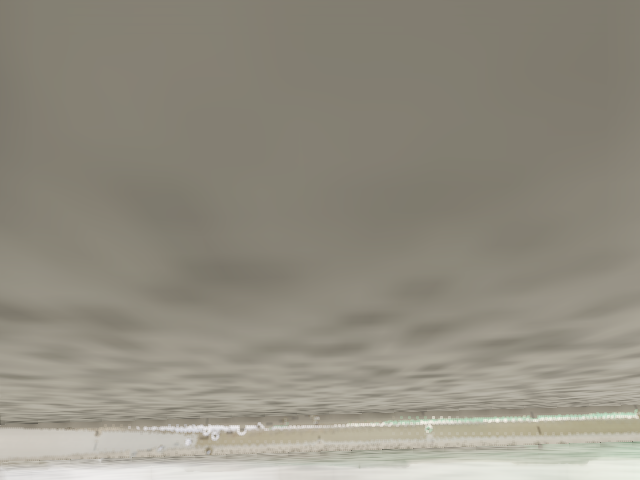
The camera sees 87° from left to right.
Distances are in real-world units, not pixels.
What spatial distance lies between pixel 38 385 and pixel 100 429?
1.03m

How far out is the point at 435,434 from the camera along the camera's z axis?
4.157 ft

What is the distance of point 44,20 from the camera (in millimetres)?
71

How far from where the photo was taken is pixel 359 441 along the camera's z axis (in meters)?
1.26

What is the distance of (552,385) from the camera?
668 mm

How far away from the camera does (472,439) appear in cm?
125.9

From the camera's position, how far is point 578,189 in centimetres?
12.5

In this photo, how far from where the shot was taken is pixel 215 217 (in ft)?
0.44

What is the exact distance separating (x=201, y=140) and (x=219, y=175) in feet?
0.05

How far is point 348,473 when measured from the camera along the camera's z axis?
0.46 meters

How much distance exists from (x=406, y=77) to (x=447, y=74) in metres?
0.01

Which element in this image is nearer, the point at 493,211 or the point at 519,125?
the point at 519,125

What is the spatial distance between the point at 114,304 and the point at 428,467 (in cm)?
51.6

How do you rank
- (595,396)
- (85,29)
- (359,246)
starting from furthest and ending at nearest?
(595,396)
(359,246)
(85,29)

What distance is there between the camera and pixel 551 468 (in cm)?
44.4

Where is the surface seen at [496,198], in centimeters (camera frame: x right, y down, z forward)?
(6.7, -1.6, 12.9)

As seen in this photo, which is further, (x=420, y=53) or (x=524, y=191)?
(x=524, y=191)

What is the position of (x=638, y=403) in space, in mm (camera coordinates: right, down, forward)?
(1167, 599, 1236)

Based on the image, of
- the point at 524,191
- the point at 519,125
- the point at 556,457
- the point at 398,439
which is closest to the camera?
the point at 519,125

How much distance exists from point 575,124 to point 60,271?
0.23 meters

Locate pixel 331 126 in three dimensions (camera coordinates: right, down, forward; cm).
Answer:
(0.3, -3.3, 9.7)
